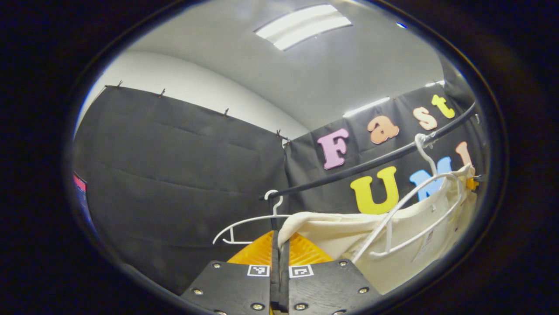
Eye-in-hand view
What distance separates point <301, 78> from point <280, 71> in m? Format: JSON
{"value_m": 0.34}

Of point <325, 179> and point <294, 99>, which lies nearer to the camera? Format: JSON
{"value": "point <325, 179>"}

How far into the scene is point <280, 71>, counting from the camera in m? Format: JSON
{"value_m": 1.59}

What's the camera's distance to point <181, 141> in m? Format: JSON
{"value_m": 0.71}

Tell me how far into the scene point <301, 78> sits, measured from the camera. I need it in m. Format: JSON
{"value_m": 1.71}

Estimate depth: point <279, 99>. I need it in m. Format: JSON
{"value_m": 2.12}

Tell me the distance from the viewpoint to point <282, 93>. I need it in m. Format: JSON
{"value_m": 2.00}

